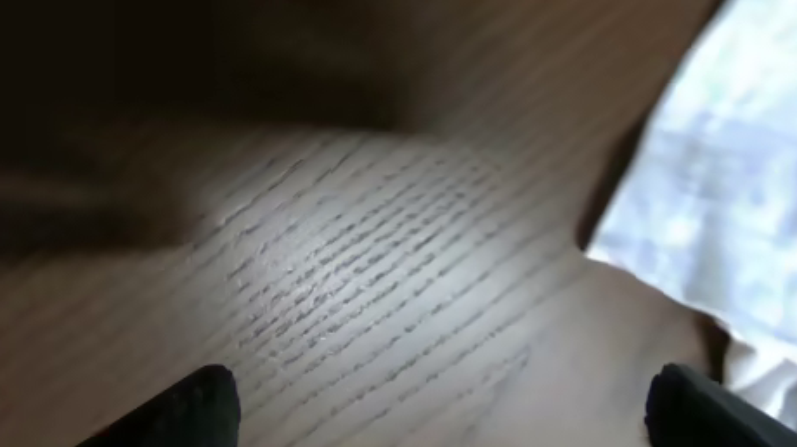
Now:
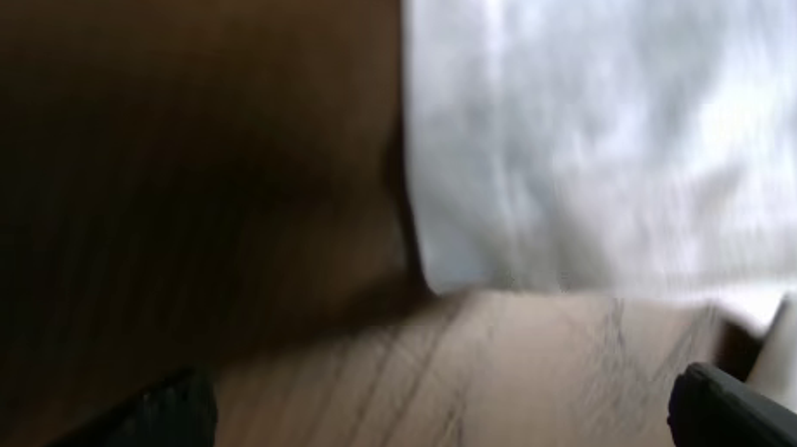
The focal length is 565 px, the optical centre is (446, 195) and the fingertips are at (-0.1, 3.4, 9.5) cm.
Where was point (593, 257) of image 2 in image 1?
[721, 286]
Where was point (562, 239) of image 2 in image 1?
[707, 262]
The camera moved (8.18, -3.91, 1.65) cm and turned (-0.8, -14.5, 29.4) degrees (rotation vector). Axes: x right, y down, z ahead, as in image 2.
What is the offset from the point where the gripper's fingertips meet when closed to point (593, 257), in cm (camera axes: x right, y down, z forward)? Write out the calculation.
Same point in image 1: (721, 286)
Lens distortion: small
Corrected for the turn = (721, 286) rotated by (0.8, 14.5, -29.4) degrees = (931, 80)
Shift in x = 931 - 593 = 338 px
Pixels from centre = 931 - 446 = 485 px
Depth = (focal length * move right - pixels from centre * move ahead) / shift = (565 * 8.18 - 485 * 1.65) / 338 = (4621.7 - 800.25) / 338 = 3821.45 / 338 = 11.3 cm
Right of the camera = (x - centre x) * depth / focal length = (593 - 446) * 11.3 / 565 = 2.9 cm
Down from the camera = (y - centre y) * depth / focal length = (257 - 195) * 11.3 / 565 = 1.2 cm
Offset = (right, down, depth) - fingertips = (2.9, 1.2, 11.3) - (-0.1, 3.4, 9.5) = (3.0, -2.2, 1.8) cm
Is that point where the fingertips would close? no
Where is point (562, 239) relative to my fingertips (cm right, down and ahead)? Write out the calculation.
Same point in image 1: (707, 262)
Lens distortion: small
Corrected for the turn = (707, 262) rotated by (0.8, 14.5, -29.4) degrees = (899, 64)
Shift in x = 899 - 562 = 337 px
Pixels from centre = 899 - 446 = 453 px
Depth = (focal length * move right - pixels from centre * move ahead) / shift = (565 * 8.18 - 453 * 1.65) / 337 = (4621.7 - 747.45) / 337 = 3874.25 / 337 = 11.5 cm
Right of the camera = (x - centre x) * depth / focal length = (562 - 446) * 11.5 / 565 = 2.4 cm
Down from the camera = (y - centre y) * depth / focal length = (239 - 195) * 11.5 / 565 = 0.9 cm
Offset = (right, down, depth) - fingertips = (2.4, 0.9, 11.5) - (-0.1, 3.4, 9.5) = (2.5, -2.5, 2.0) cm
Is that point where the fingertips would close? no
